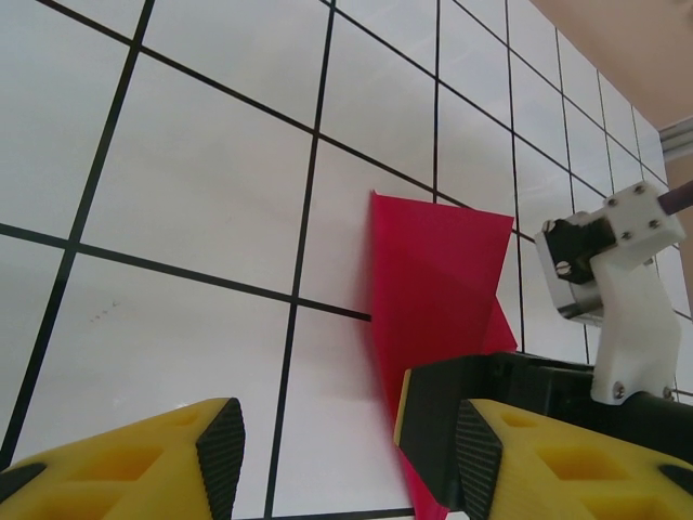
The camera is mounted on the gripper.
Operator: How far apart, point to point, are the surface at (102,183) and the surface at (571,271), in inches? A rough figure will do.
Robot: 8 inches
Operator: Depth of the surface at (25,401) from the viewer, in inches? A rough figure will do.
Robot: 6 inches
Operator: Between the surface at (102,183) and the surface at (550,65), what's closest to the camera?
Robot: the surface at (102,183)
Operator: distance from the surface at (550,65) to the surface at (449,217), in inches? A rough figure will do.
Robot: 12 inches
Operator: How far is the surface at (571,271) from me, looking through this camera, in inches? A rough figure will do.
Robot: 7 inches
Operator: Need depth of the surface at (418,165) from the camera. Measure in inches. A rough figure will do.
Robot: 12 inches
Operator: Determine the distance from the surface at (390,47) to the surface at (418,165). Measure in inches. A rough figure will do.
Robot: 4 inches
